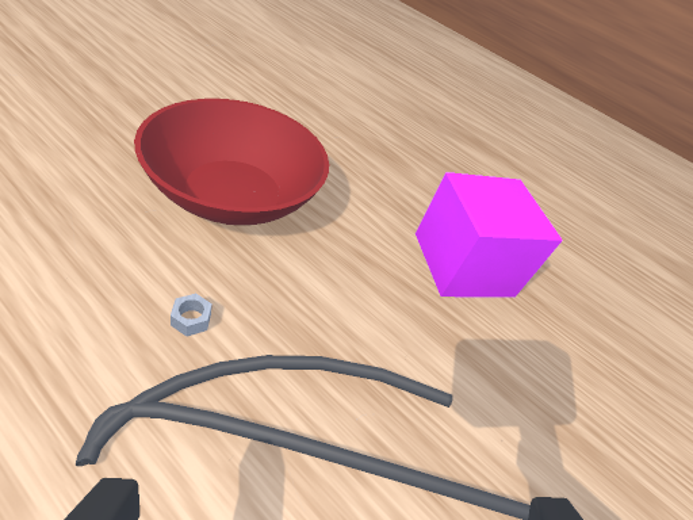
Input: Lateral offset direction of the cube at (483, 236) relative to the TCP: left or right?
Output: Right
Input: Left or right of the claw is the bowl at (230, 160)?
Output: Left
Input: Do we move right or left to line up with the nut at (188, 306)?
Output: Left
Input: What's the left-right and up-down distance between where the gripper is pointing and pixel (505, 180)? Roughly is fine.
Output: Right by 9 centimeters, up by 7 centimeters
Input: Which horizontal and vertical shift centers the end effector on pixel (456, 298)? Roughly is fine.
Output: Right by 7 centimeters, up by 0 centimeters
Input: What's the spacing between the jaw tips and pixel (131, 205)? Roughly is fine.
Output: ~20 centimeters
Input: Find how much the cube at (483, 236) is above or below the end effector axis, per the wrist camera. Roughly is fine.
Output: Up by 4 centimeters
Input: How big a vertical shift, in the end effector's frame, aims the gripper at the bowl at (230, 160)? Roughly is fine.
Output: Up by 8 centimeters
